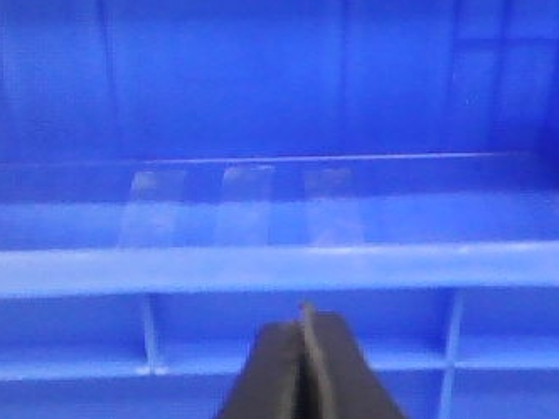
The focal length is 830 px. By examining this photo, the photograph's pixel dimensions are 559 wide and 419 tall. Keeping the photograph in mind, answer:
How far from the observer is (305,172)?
0.509m

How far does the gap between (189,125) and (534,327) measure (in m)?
0.343

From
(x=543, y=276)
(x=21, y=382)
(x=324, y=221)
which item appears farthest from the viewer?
(x=324, y=221)

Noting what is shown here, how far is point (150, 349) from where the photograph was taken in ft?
0.624

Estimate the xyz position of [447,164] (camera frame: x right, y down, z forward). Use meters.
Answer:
(0.104, -0.028, 0.513)

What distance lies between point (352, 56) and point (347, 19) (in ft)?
0.077

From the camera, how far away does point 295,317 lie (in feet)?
0.616

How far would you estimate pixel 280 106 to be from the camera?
49.9 centimetres

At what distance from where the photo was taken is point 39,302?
0.184 metres

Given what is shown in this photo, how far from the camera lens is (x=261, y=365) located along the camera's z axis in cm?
9.9

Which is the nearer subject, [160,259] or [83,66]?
[160,259]

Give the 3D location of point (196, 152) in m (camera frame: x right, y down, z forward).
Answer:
(-0.052, -0.036, 0.516)

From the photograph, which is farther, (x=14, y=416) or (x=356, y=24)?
(x=356, y=24)

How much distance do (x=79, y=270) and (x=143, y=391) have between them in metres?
0.039

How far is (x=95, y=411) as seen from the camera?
0.206m

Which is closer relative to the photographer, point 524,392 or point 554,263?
point 554,263

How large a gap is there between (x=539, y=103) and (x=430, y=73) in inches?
2.80

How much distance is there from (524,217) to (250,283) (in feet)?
1.067

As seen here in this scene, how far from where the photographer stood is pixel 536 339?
19.3 centimetres

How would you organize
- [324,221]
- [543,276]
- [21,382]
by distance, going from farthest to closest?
[324,221]
[21,382]
[543,276]

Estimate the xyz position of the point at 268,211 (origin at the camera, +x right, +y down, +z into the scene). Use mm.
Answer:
(-6, 1, 479)

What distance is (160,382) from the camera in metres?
0.200

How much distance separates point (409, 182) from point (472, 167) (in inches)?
1.69
